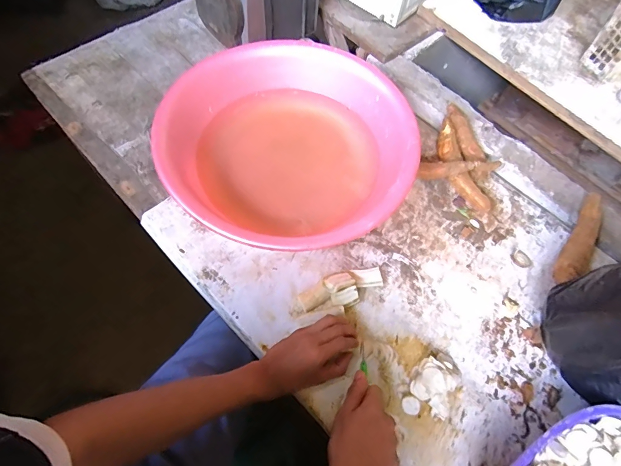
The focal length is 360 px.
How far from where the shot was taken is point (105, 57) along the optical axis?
0.808 meters

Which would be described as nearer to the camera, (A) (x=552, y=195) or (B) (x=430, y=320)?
(B) (x=430, y=320)

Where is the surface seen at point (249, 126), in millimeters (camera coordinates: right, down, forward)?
(-116, -204, 693)

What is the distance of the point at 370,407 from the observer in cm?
44.2

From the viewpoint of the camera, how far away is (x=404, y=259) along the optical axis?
24.42 inches

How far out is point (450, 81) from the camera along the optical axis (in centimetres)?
115.5

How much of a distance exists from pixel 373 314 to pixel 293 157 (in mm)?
324

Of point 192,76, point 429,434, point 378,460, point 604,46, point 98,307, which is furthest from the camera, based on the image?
point 98,307

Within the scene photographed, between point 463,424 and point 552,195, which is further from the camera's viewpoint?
point 552,195

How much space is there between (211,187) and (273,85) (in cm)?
25.6

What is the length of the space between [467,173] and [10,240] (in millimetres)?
1340

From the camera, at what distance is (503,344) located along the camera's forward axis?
565mm

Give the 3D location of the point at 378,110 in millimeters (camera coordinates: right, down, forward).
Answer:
(124, -222, 657)

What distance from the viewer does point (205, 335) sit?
23.52 inches

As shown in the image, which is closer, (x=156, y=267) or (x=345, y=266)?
(x=345, y=266)

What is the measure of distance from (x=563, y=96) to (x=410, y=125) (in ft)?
1.315

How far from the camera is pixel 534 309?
23.30 inches

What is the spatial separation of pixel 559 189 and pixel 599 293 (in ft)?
0.983

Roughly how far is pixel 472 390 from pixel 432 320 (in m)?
0.111

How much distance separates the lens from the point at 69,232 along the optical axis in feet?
4.016

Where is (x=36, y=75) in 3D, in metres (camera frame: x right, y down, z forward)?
(-0.578, -0.334, 0.765)

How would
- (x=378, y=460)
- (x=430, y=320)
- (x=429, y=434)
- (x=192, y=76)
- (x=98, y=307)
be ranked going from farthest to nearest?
(x=98, y=307)
(x=192, y=76)
(x=430, y=320)
(x=429, y=434)
(x=378, y=460)

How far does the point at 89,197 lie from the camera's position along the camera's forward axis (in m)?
1.262
